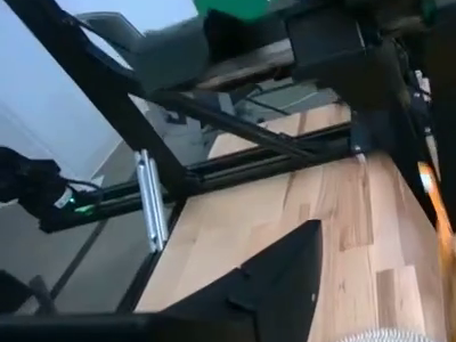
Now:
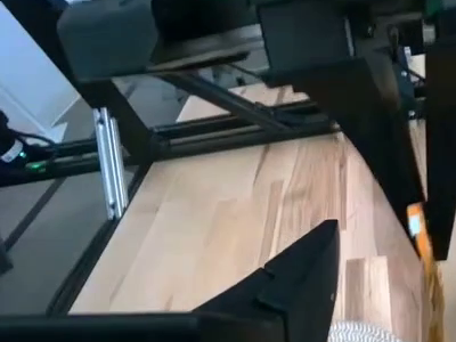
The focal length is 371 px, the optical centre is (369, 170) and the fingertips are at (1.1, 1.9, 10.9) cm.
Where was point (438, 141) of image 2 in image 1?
[442, 125]
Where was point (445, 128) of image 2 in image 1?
[445, 111]
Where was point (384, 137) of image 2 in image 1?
[397, 124]
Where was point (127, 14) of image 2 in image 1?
[183, 37]
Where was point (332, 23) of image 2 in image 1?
[345, 24]
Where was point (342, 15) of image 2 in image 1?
[353, 19]
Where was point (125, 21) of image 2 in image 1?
[182, 42]
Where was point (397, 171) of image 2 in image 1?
[410, 154]
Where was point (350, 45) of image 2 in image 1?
[362, 40]
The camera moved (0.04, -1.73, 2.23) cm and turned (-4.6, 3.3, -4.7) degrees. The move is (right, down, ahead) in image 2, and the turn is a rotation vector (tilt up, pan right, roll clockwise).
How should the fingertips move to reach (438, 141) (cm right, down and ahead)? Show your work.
In image 1: (442, 125)
Lens distortion: small
Without the rotation = (442, 125) rotated by (4.6, -3.3, 4.7) degrees = (425, 100)
Shift in y = 100 - 141 = -41 px
Pixels from centre = 100 - 170 = -70 px
Depth = (focal length × move down - pixels from centre × move ahead) / shift = (371 × (-1.73) - (-70) × 2.23) / (-41) = (-641.83 - (-156.1)) / (-41) = -485.73 / (-41) = 11.8 cm
Right of the camera = (x - centre x) × depth / focal length = (438 - 369) × 11.8 / 371 = 2.2 cm
Down from the camera = (y - centre y) × depth / focal length = (141 - 170) × 11.8 / 371 = -0.9 cm
From the fingertips = (right, down, depth) - fingertips = (2.2, -0.9, 11.8) - (1.1, 1.9, 10.9) = (1.1, -2.8, 0.9) cm
Between the fingers? no
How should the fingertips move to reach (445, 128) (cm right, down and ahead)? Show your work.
In image 1: (445, 111)
Lens distortion: small
Without the rotation = (445, 111) rotated by (4.6, -3.3, 4.7) degrees = (430, 86)
Shift in y = 86 - 128 = -42 px
Pixels from centre = 86 - 170 = -84 px
Depth = (focal length × move down - pixels from centre × move ahead) / shift = (371 × (-1.73) - (-84) × 2.23) / (-42) = (-641.83 - (-187.32)) / (-42) = -454.51 / (-42) = 10.8 cm
Right of the camera = (x - centre x) × depth / focal length = (445 - 369) × 10.8 / 371 = 2.2 cm
Down from the camera = (y - centre y) × depth / focal length = (128 - 170) × 10.8 / 371 = -1.2 cm
From the fingertips = (right, down, depth) - fingertips = (2.2, -1.2, 10.8) - (1.1, 1.9, 10.9) = (1.1, -3.1, -0.1) cm
Between the fingers? no
